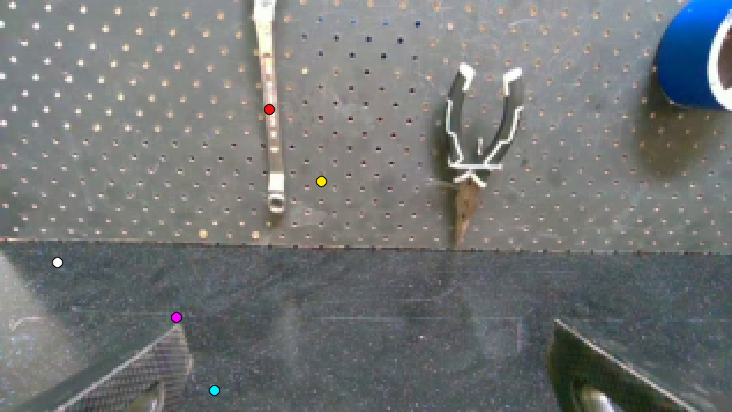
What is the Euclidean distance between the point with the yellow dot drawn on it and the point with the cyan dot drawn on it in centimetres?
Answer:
It's about 19 centimetres.
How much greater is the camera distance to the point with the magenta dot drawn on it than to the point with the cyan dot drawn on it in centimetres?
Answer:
Estimated 5 centimetres.
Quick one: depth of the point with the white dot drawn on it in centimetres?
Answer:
34 centimetres.
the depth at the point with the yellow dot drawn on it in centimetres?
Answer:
Close to 35 centimetres.
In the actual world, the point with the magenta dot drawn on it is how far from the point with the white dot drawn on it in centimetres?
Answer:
The distance is about 15 centimetres.
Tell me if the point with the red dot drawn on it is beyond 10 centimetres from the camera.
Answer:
yes
